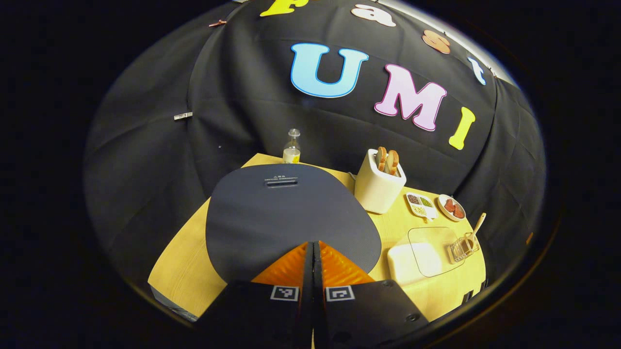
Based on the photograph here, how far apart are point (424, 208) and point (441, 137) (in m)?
0.429

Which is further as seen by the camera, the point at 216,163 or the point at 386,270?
the point at 216,163

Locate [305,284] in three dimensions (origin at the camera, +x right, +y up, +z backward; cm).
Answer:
(-0.4, -8.0, -7.8)

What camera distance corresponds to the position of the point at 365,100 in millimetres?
544

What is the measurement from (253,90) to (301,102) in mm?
224

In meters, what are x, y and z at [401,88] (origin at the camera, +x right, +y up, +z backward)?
(0.390, 0.431, -0.477)

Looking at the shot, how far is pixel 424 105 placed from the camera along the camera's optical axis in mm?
494

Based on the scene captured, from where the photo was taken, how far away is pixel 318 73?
0.502m

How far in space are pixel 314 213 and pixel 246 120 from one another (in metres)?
0.633

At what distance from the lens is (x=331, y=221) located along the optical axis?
190 millimetres

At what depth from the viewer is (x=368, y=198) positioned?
45.5 centimetres

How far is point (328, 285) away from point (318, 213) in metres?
0.125

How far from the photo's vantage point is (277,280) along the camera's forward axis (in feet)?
0.269

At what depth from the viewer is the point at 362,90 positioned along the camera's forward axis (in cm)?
52.3

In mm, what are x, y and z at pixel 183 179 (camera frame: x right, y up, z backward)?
(-701, -12, -633)

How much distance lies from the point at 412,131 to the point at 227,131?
2.914ft

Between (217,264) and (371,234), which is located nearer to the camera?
(217,264)

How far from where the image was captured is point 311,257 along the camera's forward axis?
0.118 meters

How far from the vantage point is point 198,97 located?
51.7cm

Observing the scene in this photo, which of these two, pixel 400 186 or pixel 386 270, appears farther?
pixel 400 186

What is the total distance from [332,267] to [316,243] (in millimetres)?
45

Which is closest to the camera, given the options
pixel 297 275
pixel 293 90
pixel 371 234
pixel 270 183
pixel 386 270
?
pixel 297 275

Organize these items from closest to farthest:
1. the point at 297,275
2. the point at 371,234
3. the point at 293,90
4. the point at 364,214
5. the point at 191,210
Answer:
the point at 297,275, the point at 371,234, the point at 364,214, the point at 293,90, the point at 191,210
